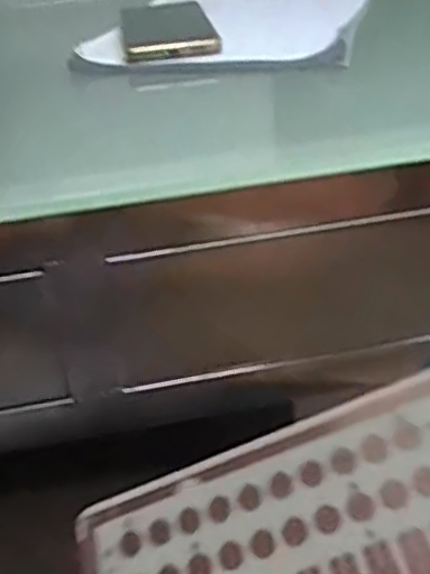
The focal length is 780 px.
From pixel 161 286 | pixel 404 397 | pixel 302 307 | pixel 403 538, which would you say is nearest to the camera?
pixel 403 538

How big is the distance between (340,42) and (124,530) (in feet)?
1.255

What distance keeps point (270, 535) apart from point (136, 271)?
35.0 cm

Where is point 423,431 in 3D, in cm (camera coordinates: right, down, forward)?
(7.0, 4.9, 26.8)

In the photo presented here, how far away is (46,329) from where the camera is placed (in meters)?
0.526

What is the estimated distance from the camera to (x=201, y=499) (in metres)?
0.283

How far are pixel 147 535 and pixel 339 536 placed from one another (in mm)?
70

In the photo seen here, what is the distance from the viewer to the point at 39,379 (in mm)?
544

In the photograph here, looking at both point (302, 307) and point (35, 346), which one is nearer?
point (35, 346)

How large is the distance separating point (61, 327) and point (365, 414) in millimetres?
304

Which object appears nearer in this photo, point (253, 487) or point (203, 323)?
point (253, 487)

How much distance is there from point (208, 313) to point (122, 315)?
0.091m

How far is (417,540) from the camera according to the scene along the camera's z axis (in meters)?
0.250

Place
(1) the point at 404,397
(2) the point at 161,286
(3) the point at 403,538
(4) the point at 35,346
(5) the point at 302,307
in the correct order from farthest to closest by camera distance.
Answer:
(5) the point at 302,307 → (2) the point at 161,286 → (4) the point at 35,346 → (1) the point at 404,397 → (3) the point at 403,538

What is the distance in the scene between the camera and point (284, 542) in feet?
0.867

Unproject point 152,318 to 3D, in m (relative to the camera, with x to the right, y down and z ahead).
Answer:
(-0.051, 0.026, 0.626)

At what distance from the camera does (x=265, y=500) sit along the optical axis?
27.4 cm

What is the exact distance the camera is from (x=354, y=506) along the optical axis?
26.2cm

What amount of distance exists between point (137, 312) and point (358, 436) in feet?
1.167

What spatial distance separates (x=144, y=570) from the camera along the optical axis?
0.909ft

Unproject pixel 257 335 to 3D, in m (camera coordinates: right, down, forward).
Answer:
(0.038, 0.043, 0.699)

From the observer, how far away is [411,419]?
0.271 metres

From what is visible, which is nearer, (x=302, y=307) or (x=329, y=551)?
(x=329, y=551)
